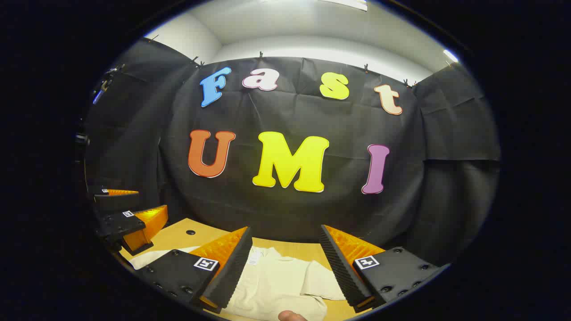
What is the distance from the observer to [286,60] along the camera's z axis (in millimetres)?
770

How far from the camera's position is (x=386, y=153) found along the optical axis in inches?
27.48

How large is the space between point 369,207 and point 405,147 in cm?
50.9

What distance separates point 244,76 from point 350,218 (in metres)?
1.21

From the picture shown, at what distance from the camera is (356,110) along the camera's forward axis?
0.75 m

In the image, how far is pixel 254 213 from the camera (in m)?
0.74

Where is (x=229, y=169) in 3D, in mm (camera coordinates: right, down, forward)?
(-309, 29, 739)

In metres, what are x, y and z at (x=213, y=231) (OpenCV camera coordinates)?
(-0.431, 0.446, 0.673)

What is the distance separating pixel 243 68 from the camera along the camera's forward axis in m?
0.75

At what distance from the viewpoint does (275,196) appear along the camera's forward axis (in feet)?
2.40

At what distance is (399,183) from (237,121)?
108.2 centimetres

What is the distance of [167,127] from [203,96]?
0.37m

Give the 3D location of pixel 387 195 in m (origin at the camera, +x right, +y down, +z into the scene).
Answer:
(0.620, 0.213, 0.703)

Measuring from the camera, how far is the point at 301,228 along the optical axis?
0.73 meters

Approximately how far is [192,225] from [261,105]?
92.3 centimetres

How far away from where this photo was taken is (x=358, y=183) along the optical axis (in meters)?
0.71

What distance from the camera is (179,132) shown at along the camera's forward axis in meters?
0.73

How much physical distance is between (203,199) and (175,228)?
0.954 ft
